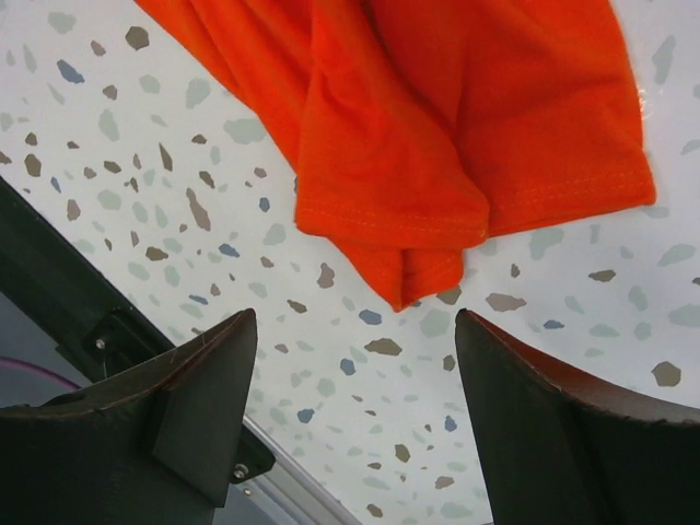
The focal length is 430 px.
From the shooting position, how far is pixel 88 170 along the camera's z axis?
304 mm

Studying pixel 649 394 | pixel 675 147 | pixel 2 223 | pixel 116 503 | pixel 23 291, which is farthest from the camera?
pixel 23 291

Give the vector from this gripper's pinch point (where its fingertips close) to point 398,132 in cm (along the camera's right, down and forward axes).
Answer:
(2.1, -8.3, 5.7)

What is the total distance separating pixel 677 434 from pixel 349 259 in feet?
0.713

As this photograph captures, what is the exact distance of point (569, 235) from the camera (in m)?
0.229

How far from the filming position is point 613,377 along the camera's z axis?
26.2cm

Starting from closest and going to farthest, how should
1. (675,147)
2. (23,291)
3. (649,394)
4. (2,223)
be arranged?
(675,147)
(649,394)
(2,223)
(23,291)

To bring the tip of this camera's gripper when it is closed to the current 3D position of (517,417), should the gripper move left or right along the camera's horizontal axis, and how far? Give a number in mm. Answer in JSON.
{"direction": "right", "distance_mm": 37}

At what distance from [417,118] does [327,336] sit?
171mm

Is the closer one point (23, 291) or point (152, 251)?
point (152, 251)

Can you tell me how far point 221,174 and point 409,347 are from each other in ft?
0.554

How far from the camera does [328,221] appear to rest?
23.5cm

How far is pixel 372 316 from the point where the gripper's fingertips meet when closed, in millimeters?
144

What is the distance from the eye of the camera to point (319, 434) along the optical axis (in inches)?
14.47

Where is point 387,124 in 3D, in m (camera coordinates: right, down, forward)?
(0.014, -0.070, 0.206)

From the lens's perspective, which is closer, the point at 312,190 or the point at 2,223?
the point at 312,190

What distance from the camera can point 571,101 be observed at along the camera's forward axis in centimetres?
19.6

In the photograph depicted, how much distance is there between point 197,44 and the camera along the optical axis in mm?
225

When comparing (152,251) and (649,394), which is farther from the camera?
(152,251)

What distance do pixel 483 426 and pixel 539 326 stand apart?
16.0cm

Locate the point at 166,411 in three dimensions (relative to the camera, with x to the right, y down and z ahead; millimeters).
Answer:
(-37, 27, 81)

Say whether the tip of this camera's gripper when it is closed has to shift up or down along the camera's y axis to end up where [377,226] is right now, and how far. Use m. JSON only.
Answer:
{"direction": "up", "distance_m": 0.040}

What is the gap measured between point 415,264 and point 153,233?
19.5 centimetres

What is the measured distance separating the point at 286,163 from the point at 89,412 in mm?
213

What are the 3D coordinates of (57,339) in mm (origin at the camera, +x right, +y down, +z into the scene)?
(-284, 66, 401)

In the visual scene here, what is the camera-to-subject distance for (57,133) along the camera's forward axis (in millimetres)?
296

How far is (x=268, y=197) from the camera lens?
0.893 feet
